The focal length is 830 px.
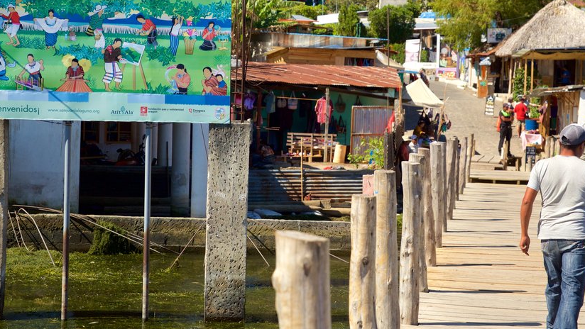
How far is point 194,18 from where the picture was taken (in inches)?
415

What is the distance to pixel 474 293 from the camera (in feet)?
29.4

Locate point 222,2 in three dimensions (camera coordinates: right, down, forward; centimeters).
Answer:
(-89, -206, 1055)

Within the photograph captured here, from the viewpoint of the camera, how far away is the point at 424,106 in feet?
93.2

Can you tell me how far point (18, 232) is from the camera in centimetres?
1582

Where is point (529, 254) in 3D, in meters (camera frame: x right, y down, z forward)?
(3.21, 1.22, 11.33)

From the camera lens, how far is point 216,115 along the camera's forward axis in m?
10.7

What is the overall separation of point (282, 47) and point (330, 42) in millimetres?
2311

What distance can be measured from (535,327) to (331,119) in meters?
19.6

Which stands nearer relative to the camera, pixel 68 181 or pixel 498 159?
pixel 68 181

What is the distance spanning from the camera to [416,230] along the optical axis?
8077mm

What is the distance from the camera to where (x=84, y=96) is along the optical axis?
34.2 feet

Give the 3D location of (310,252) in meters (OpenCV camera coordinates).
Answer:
(0.07, 0.34, 3.21)

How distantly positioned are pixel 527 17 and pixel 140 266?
3352cm

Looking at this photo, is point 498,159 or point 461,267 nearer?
point 461,267

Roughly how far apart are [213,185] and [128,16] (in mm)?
2383

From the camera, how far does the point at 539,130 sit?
93.2ft

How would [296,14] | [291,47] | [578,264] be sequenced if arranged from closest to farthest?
1. [578,264]
2. [291,47]
3. [296,14]

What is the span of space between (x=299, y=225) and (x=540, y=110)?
15654mm

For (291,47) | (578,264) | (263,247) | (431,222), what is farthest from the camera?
(291,47)

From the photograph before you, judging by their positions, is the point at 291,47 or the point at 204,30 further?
the point at 291,47

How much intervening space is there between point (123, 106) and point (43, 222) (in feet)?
20.9

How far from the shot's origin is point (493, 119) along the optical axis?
119 feet
